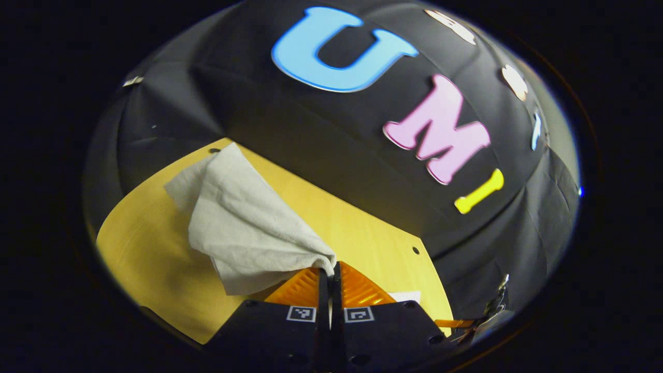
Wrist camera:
Input: Guess how far the point at x=344, y=305 is from the lens.
Output: approximately 2.6in
Input: Work out how far the point at x=261, y=161 is from the camera's viewpoint.
Output: approximately 18.0in
Input: Guess how far the point at x=232, y=135 is from the lens.
Output: approximately 15.7in
Input: From where this photo was taken, how far away is the point at x=432, y=283?
Output: approximately 16.7in
Input: What depth does the camera see the point at x=285, y=174 at?
Output: approximately 19.2in
Input: distance from camera to the point at x=337, y=314?
Output: approximately 2.3in
